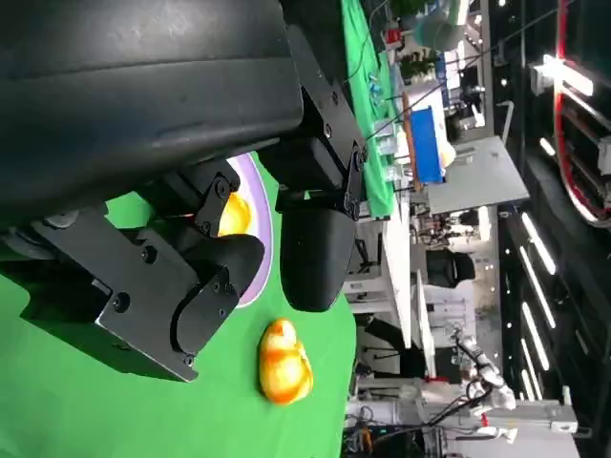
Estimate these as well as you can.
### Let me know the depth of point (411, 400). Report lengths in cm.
261.8

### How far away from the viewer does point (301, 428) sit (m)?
0.524

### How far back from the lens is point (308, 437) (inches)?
21.4

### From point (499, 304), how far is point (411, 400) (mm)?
2439

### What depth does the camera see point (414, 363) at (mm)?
2973

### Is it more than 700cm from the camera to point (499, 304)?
No

